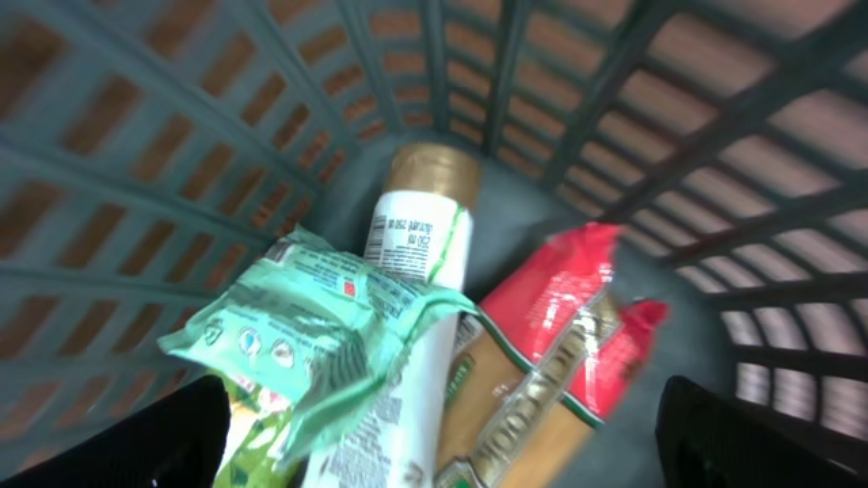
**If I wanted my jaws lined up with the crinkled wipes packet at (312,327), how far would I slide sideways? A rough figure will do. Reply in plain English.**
Centering the tool tip on the crinkled wipes packet at (312,327) calls for a sideways translation of 4 cm to the left.

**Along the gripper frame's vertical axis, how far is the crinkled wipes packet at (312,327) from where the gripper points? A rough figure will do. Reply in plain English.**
In gripper coordinates, the vertical correction needed to align with the crinkled wipes packet at (312,327) is 3 cm down.

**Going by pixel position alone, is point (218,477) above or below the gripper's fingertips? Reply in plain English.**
Point (218,477) appears below the gripper's fingertips in the 2D image.

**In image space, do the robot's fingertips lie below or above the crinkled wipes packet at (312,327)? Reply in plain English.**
In the picture, the robot's fingertips are below the crinkled wipes packet at (312,327).

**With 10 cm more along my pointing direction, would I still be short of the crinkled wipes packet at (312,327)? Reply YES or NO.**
NO

